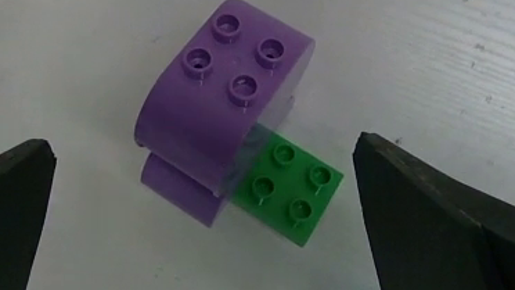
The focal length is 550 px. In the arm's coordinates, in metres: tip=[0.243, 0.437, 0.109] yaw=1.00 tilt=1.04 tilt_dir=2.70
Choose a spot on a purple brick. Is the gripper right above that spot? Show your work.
Purple brick: at (223, 90)
Where the gripper would land: (208, 148)
Gap right in the picture ≈ 0.004 m
Gap up in the picture ≈ 0.017 m
Picture right, in the arm's axes = (cos(yaw), sin(yaw)) = (cos(1.00), sin(1.00)) = (0.540, 0.841)
Picture up, in the arm's axes = (-sin(yaw), cos(yaw)) = (-0.841, 0.540)
Move = gap right × picture right + gap up × picture up = 0.004 × (0.540, 0.841) + 0.017 × (-0.841, 0.540) = (-0.012, 0.013) m
Goal = tip + move = (0.243, 0.437) + (-0.012, 0.013) = (0.231, 0.450) m
Distance to move = √((-0.012)² + 0.013²) = 0.018 m
Lined up (within 0.02 m)? 0.018 < 0.02, so yes
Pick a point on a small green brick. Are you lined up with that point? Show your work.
Small green brick: at (288, 190)
Where the gripper would land: (208, 148)
Gap right in the picture ≈ 0.016 m
Gap up in the picture ≈ -0.015 m
Picture right, in the arm's axes = (cos(yaw), sin(yaw)) = (cos(1.00), sin(1.00)) = (0.540, 0.841)
Picture up, in the arm's axes = (-sin(yaw), cos(yaw)) = (-0.841, 0.540)
Move = gap right × picture right + gap up × picture up = 0.016 × (0.540, 0.841) + (-0.015) × (-0.841, 0.540) = (0.021, 0.005) m
Goal = tip + move = (0.243, 0.437) + (0.021, 0.005) = (0.264, 0.442) m
Distance to move = √(0.021² + 0.005²) = 0.022 m
Lined up (within 0.02 m)? 0.022 ≥ 0.02, so no
